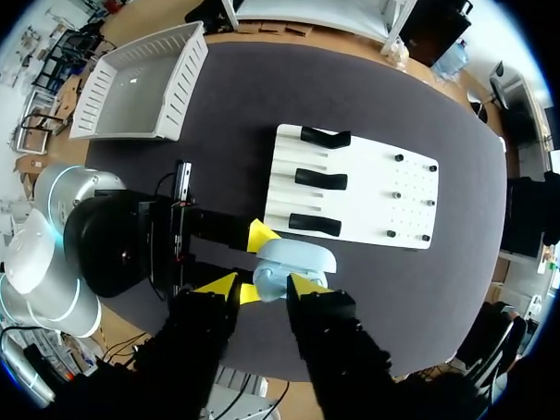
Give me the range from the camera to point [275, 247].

It's about 10.9 centimetres away.

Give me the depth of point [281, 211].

I'd estimate 28.1 centimetres.

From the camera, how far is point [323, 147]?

That's 27.3 centimetres.

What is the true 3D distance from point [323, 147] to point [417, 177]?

My estimate is 17.3 centimetres.

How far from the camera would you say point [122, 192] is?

13.3 centimetres.

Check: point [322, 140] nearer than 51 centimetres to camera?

Yes.

